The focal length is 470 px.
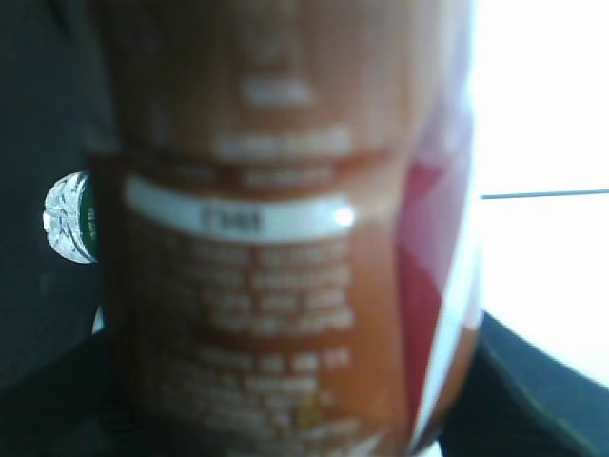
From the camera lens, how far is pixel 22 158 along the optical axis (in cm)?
24.2

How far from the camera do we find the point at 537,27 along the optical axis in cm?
32.0

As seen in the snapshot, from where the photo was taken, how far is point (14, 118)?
0.237 metres

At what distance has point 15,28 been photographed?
23.9cm

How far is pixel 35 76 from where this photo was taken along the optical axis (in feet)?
0.821

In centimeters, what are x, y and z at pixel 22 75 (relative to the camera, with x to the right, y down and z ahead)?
(-14.6, -7.0, 24.2)

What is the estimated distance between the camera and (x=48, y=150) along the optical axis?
25.8 centimetres

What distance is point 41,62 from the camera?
0.834 feet

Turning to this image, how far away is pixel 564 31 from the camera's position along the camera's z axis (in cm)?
31.8

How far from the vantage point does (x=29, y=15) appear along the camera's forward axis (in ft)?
0.813
